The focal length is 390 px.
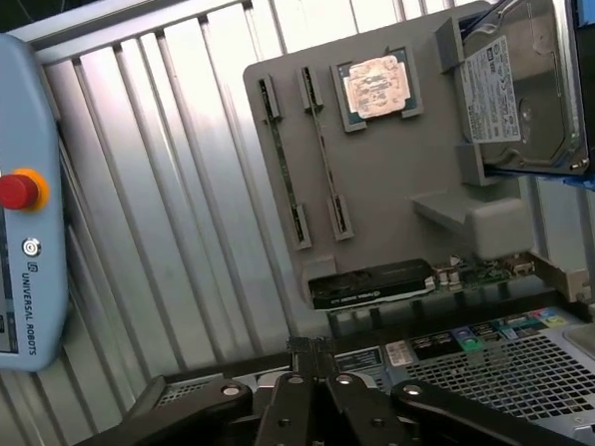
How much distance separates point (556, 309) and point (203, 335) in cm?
32.1

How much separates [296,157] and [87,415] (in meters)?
0.349

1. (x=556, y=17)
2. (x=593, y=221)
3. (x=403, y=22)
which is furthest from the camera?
(x=593, y=221)

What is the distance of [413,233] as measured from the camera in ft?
1.140

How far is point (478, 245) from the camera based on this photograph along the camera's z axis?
21.3cm

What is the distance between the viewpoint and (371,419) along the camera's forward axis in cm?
8.6

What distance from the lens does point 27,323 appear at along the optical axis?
1.147 feet

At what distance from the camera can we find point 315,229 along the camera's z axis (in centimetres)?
35.0

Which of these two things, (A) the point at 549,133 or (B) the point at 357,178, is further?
(B) the point at 357,178

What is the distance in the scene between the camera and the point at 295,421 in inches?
3.28

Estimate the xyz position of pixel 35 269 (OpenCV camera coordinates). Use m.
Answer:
(-0.231, 0.041, 0.339)

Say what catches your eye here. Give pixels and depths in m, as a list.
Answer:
- tray (393, 185): 0.341 m
- teach pendant (12, 185): 0.308 m

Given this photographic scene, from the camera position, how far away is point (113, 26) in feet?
1.112

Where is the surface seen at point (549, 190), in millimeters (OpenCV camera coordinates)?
(221, -29, 345)

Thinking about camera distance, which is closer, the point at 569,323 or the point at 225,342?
the point at 569,323

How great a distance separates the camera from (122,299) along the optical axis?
1.251ft

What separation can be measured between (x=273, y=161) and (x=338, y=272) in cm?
11.5

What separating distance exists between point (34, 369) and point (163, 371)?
11.6cm
